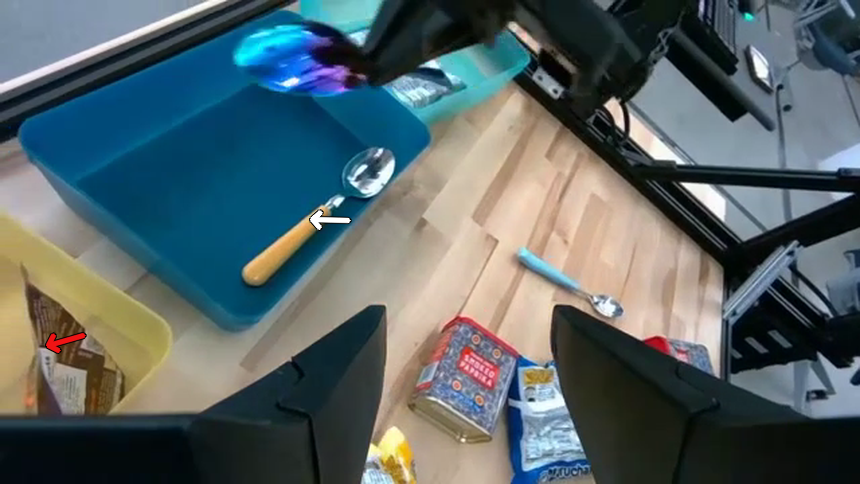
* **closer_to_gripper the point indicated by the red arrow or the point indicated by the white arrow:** the point indicated by the red arrow
